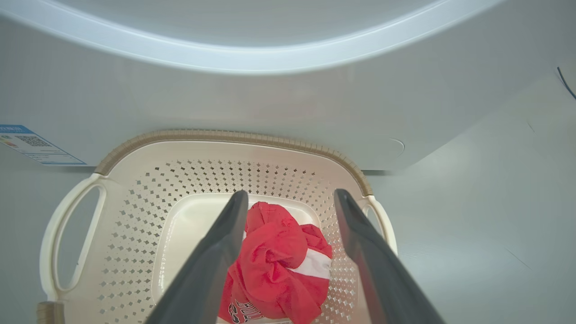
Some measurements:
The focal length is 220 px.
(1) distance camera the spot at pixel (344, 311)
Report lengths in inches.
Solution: around 8.0 in
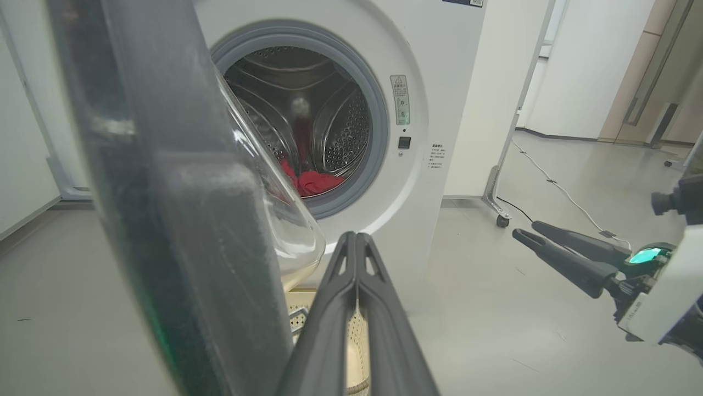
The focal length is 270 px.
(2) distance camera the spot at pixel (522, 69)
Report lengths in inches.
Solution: around 38.7 in
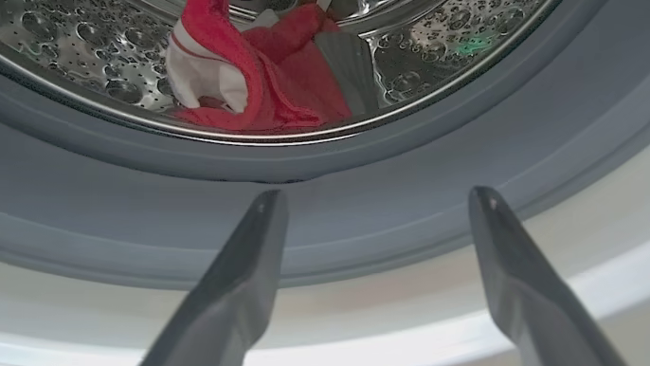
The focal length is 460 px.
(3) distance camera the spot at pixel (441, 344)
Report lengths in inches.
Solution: around 8.8 in
